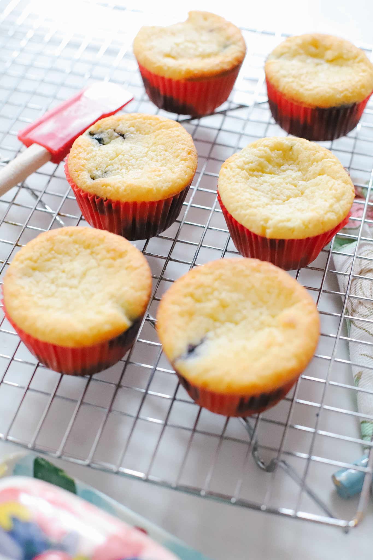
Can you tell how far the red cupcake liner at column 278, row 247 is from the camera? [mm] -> It's 389 mm away.
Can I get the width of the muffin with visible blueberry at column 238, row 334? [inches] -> Approximately 2.7 in.
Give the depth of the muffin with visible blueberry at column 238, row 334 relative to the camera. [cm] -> The muffin with visible blueberry at column 238, row 334 sits about 34.6 cm away.
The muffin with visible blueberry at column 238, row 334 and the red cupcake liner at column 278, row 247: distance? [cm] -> Approximately 6.3 cm.
